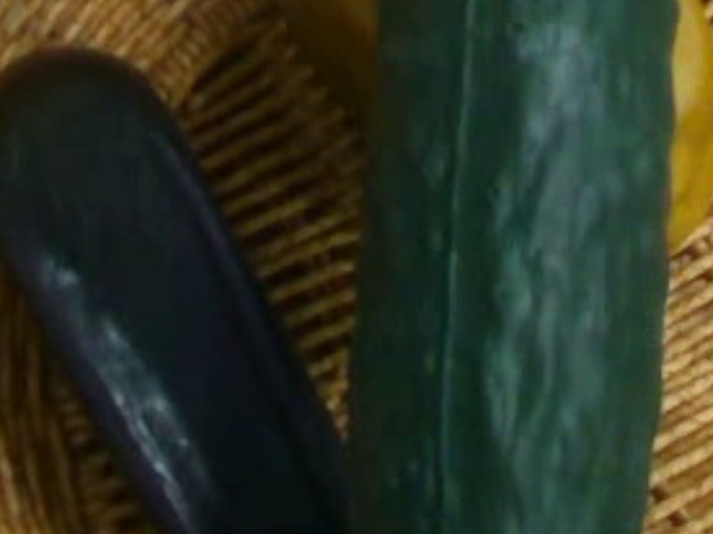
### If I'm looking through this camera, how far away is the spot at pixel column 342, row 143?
approx. 29.2 cm

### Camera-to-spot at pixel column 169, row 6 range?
approx. 29.4 cm

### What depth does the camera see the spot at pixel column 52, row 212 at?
approx. 25.1 cm

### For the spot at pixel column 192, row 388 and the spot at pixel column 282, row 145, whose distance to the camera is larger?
the spot at pixel column 282, row 145

